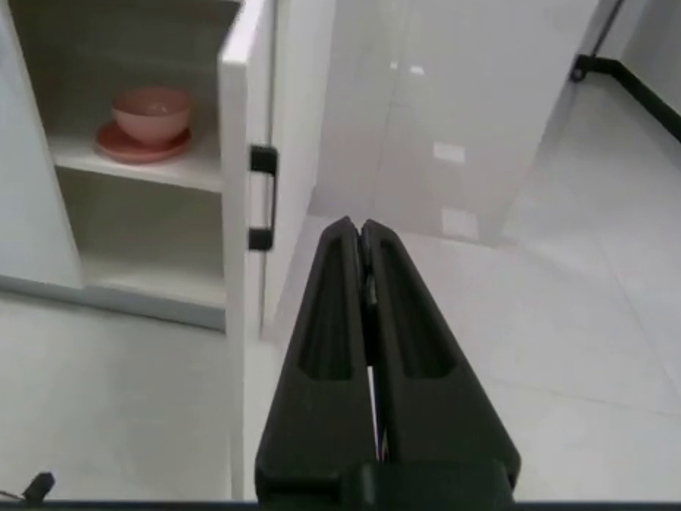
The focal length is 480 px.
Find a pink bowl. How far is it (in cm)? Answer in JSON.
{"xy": [160, 122], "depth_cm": 81.4}
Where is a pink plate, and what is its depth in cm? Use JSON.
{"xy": [117, 145], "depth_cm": 84.0}
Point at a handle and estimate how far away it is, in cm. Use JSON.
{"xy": [264, 160], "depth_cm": 36.6}
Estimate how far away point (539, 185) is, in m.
1.66
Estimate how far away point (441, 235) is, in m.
1.50
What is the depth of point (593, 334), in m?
1.16
